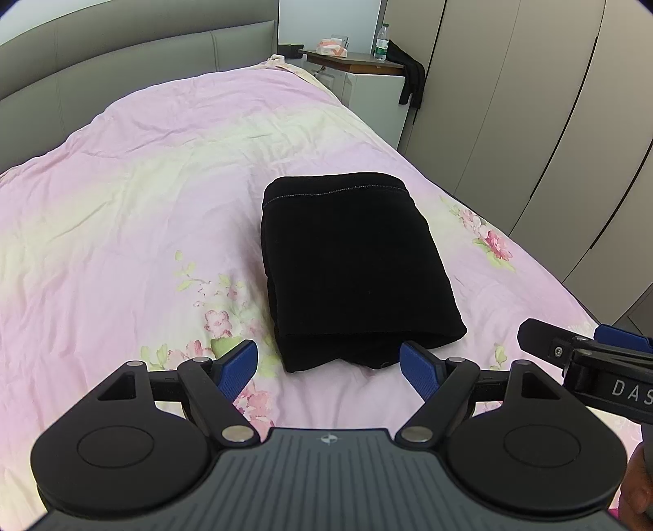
Identify whichever of the pink floral bedspread at (143, 228) and the point at (546, 402) lies farther from the camera. Reply in plain English. -> From the camera's viewpoint, the farther of the pink floral bedspread at (143, 228) and the point at (546, 402) is the pink floral bedspread at (143, 228).
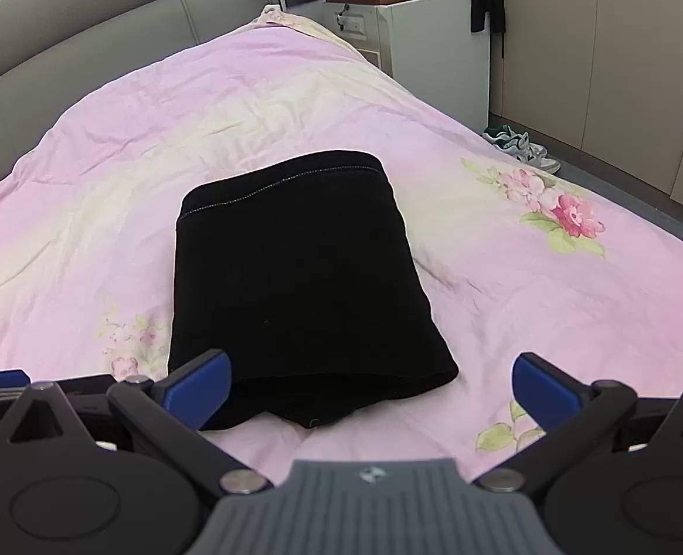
Identify whichever of the grey headboard at (87, 32) and the point at (519, 44) lies farther from the camera. Reply in plain English. -> From the camera's viewpoint, the farther of the grey headboard at (87, 32) and the point at (519, 44) is the point at (519, 44).
